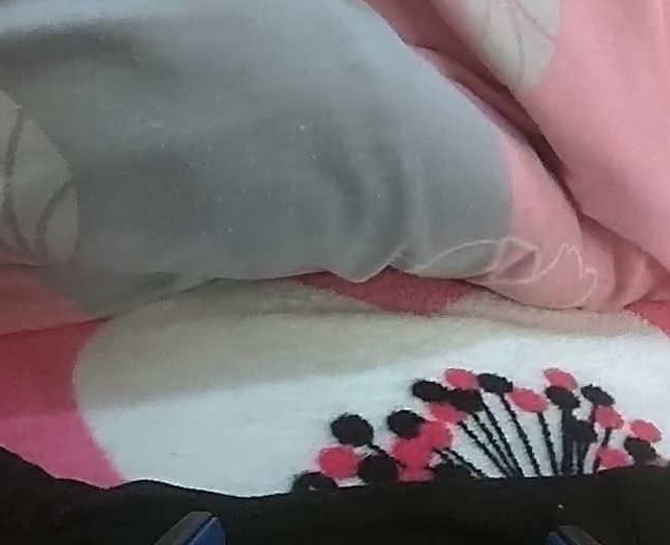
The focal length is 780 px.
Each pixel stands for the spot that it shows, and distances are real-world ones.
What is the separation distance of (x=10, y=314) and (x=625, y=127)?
0.170 m

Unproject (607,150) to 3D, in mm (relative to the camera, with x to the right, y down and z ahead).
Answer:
(74, -35, 206)

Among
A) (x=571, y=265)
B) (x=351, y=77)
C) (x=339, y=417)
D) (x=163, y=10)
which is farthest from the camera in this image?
(x=571, y=265)

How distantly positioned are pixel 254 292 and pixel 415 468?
0.072m

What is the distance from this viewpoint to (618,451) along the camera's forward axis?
197 millimetres

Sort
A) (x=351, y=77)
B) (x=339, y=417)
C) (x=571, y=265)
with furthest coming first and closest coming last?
(x=571, y=265) > (x=339, y=417) > (x=351, y=77)

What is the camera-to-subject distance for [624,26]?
0.628 feet

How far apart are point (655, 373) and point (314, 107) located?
5.64 inches

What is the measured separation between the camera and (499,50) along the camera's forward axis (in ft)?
0.607

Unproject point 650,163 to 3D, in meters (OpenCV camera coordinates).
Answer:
(0.091, -0.033, 0.215)

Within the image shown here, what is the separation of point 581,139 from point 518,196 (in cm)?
2.4

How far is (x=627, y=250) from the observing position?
0.239m

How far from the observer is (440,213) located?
192 mm

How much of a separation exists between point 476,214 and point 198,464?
92 millimetres

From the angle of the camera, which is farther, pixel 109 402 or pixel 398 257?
pixel 398 257

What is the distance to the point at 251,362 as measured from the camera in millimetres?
199

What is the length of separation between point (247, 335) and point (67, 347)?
0.048 m

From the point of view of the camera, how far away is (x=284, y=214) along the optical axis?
176 millimetres

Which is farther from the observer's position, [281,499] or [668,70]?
[668,70]

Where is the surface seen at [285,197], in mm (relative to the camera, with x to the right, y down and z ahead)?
(-11, -17, 172)

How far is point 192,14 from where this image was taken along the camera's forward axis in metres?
0.144

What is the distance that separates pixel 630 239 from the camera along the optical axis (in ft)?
0.766

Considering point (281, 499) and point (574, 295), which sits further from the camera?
point (574, 295)
